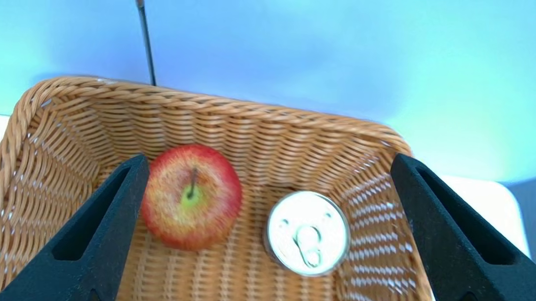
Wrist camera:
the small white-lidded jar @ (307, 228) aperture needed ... 7cm
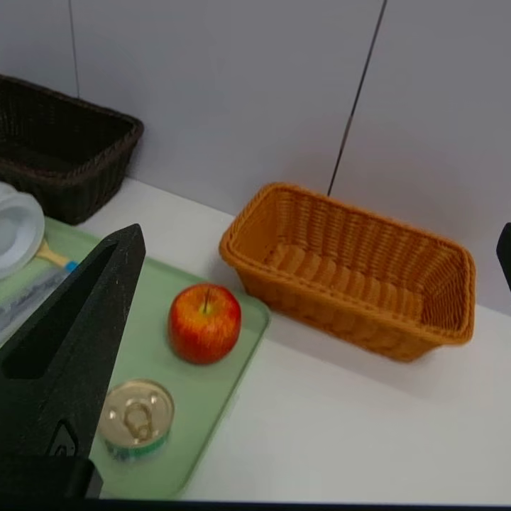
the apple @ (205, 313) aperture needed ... 7cm
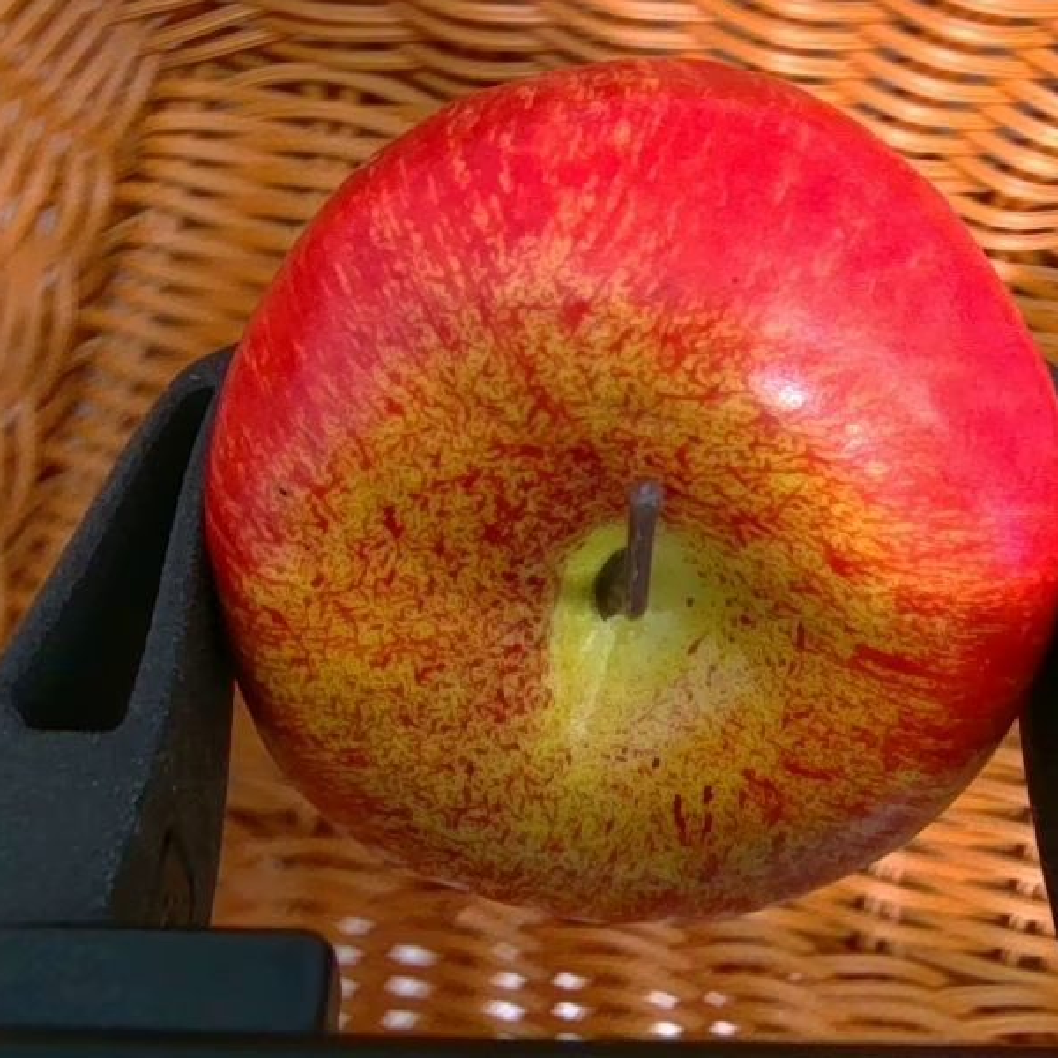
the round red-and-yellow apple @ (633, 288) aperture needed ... 7cm
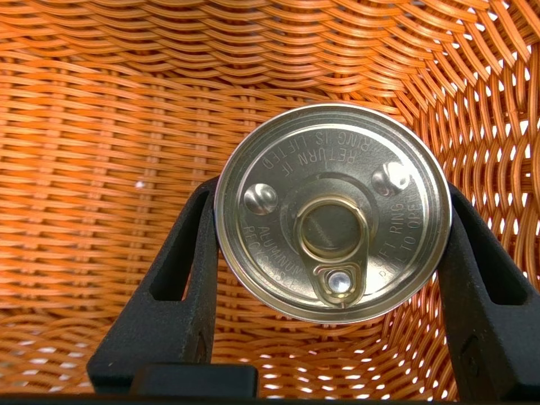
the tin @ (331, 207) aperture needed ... 7cm
